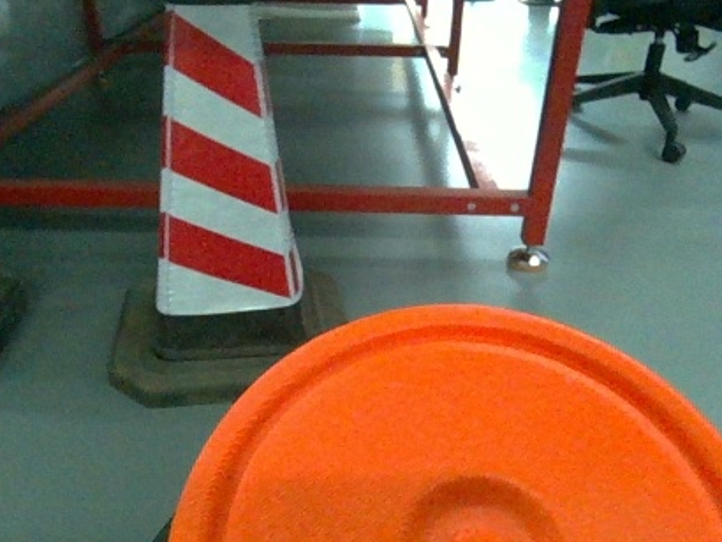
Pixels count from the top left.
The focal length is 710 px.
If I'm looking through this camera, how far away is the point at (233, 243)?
100.0 cm.
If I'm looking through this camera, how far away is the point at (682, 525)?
6.3 cm.
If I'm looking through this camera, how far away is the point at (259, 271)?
102.2 cm.
